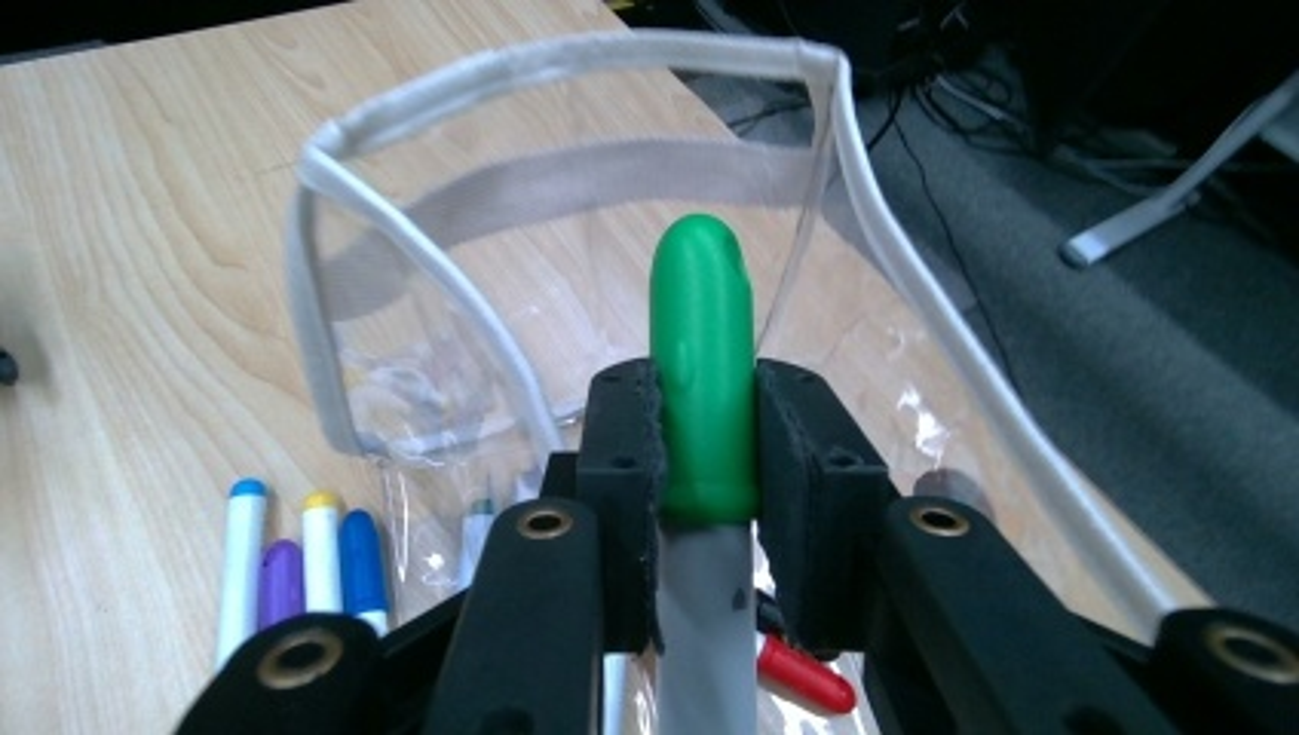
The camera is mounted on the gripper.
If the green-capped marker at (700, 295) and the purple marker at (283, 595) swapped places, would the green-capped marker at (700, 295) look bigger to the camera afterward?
no
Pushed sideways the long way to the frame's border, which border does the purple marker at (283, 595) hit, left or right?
right
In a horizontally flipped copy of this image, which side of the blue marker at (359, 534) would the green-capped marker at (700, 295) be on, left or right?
left
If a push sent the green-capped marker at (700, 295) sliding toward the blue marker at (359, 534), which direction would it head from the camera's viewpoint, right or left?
left
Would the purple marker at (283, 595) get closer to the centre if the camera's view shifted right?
no
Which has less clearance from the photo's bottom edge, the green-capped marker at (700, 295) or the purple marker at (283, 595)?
the purple marker
